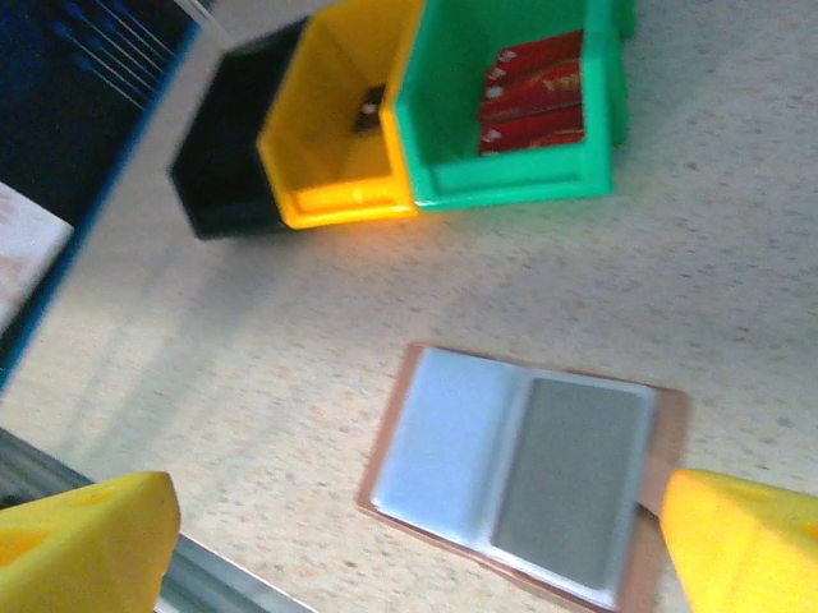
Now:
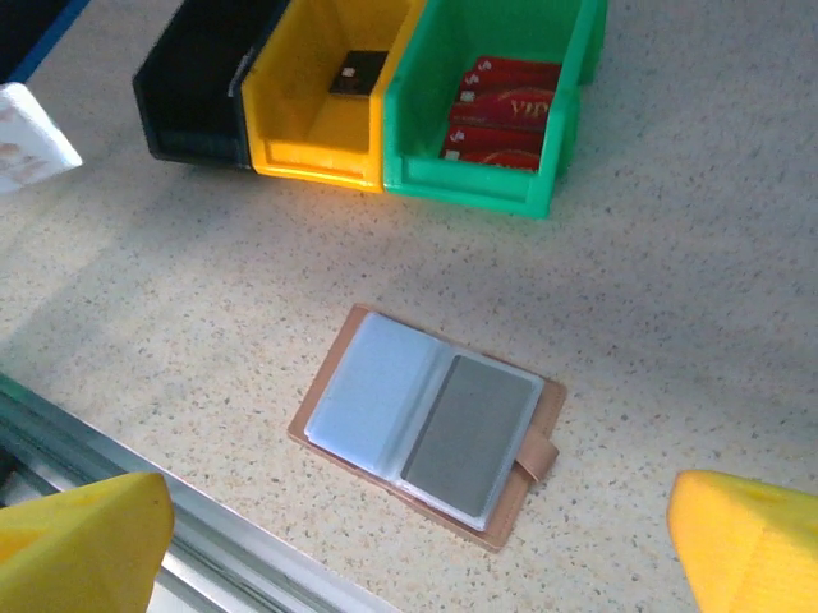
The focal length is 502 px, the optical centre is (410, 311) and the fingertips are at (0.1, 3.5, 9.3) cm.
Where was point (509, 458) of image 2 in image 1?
[629, 503]
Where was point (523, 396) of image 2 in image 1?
[630, 416]
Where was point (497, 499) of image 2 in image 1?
[625, 562]
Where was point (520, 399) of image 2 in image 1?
[628, 420]
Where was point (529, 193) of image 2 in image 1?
[583, 166]
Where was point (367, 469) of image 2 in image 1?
[450, 538]
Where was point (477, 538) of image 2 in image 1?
out of view
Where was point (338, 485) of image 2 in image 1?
[421, 563]
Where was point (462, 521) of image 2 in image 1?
[580, 597]
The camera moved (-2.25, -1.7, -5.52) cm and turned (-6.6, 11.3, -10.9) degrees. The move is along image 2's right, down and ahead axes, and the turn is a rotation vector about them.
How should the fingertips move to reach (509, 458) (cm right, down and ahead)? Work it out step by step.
Same point in image 1: (629, 503)
Lens distortion: small
With the camera's turn undone = (629, 503) rotated by (6.6, -11.3, 10.9) degrees = (483, 456)
Parallax in x = 483 - 509 = -26 px
Pixels from centre = 483 - 410 = 73 px
Depth = (focal length * move right - pixels from centre * move ahead) / parallax = (502 * (-2.25) - 73 * (-5.52)) / (-26) = (-1129.5 - (-402.96)) / (-26) = -726.54 / (-26) = 27.9 cm
Right of the camera = (x - centre x) * depth / focal length = (509 - 410) * 27.9 / 502 = 5.5 cm
Down from the camera = (y - centre y) * depth / focal length = (458 - 311) * 27.9 / 502 = 8.2 cm
From the fingertips = (right, down, depth) - fingertips = (5.5, 8.2, 27.9) - (0.1, 3.5, 9.3) = (5.4, 4.7, 18.6) cm
Between the fingers? no
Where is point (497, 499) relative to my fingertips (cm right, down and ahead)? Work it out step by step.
Same point in image 1: (625, 562)
Lens distortion: small
With the camera's turn undone = (625, 562) rotated by (6.6, -11.3, 10.9) degrees = (469, 506)
Parallax in x = 469 - 497 = -28 px
Pixels from centre = 469 - 410 = 59 px
Depth = (focal length * move right - pixels from centre * move ahead) / parallax = (502 * (-2.25) - 59 * (-5.52)) / (-28) = (-1129.5 - (-325.68)) / (-28) = -803.82 / (-28) = 28.7 cm
Right of the camera = (x - centre x) * depth / focal length = (497 - 410) * 28.7 / 502 = 5.0 cm
Down from the camera = (y - centre y) * depth / focal length = (499 - 311) * 28.7 / 502 = 10.7 cm
From the fingertips = (right, down, depth) - fingertips = (5.0, 10.7, 28.7) - (0.1, 3.5, 9.3) = (4.9, 7.2, 19.4) cm
Between the fingers? no
